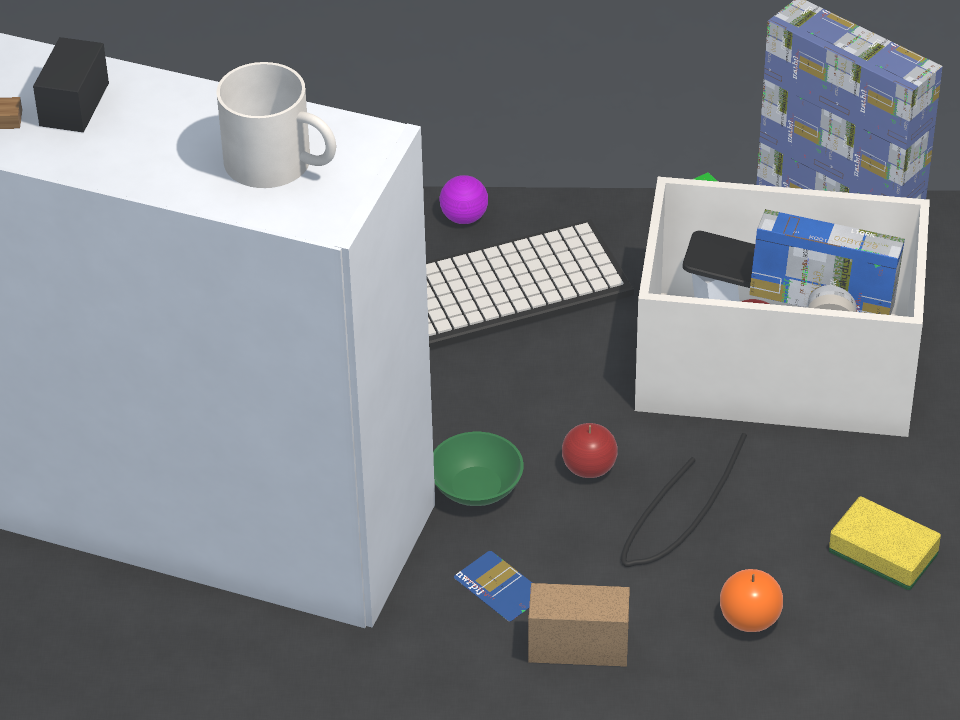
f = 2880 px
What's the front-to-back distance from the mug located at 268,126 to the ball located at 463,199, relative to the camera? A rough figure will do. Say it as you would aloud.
Seventy-six centimetres
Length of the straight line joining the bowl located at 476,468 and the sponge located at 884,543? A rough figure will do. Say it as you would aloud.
Forty-five centimetres
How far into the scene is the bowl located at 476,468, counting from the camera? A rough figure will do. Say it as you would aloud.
Three hundred twelve centimetres
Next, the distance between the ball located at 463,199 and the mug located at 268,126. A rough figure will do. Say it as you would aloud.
Seventy-eight centimetres
